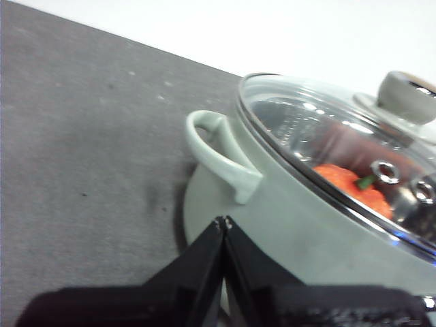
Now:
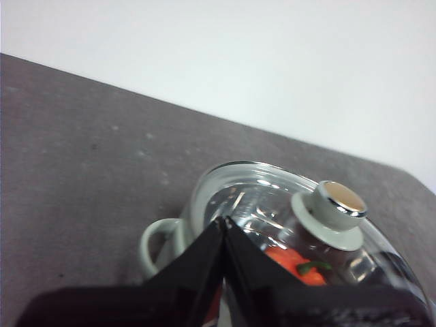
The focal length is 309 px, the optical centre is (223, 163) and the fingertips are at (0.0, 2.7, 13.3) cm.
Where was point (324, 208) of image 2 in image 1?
[401, 93]
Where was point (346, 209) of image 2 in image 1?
[429, 91]
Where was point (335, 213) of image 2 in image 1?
[416, 96]
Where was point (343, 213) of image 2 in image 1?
[425, 95]
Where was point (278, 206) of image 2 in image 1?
[325, 130]
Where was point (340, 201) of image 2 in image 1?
[422, 84]
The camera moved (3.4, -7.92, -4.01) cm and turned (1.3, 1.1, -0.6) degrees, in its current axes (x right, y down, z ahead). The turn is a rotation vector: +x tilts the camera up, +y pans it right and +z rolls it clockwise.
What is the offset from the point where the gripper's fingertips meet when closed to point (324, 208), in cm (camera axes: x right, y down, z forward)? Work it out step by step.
In image 1: (401, 93)
Lens distortion: small
Corrected for the turn = (401, 93) rotated by (-1.3, -1.1, 0.6) degrees = (393, 103)
Parallax in y = 103 − 208 = -105 px
Pixels from centre = 103 − 163 = -60 px
Depth = (focal length × move down − pixels from centre × move ahead) ÷ parallax = (309 × (-7.92) − (-60) × (-4.01)) ÷ (-105) = (-2447.28 − 240.6) ÷ (-105) = -2687.88 ÷ (-105) = 25.6 cm
Right of the camera = (x − centre x) × depth ÷ focal length = (324 − 223) × 25.6 ÷ 309 = 8.4 cm
Down from the camera = (y − centre y) × depth ÷ focal length = (208 − 163) × 25.6 ÷ 309 = 3.7 cm
From the fingertips = (right, down, depth) − fingertips = (8.4, 3.7, 25.6) − (0.0, 2.7, 13.3) = (8.4, 1.0, 12.3) cm
Between the fingers? no
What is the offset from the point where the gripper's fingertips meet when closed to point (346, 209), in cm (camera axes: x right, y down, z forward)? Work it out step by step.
In image 1: (429, 91)
Lens distortion: small
Corrected for the turn = (429, 91) rotated by (-1.3, -1.1, 0.6) degrees = (420, 101)
Parallax in y = 101 − 209 = -108 px
Pixels from centre = 101 − 163 = -62 px
Depth = (focal length × move down − pixels from centre × move ahead) ÷ parallax = (309 × (-7.92) − (-62) × (-4.01)) ÷ (-108) = (-2447.28 − 248.62) ÷ (-108) = -2695.9 ÷ (-108) = 25.0 cm
Right of the camera = (x − centre x) × depth ÷ focal length = (346 − 223) × 25.0 ÷ 309 = 10.0 cm
Down from the camera = (y − centre y) × depth ÷ focal length = (209 − 163) × 25.0 ÷ 309 = 3.7 cm
From the fingertips = (right, down, depth) − fingertips = (10.0, 3.7, 25.0) − (0.0, 2.7, 13.3) = (10.0, 1.0, 11.7) cm
Between the fingers? no
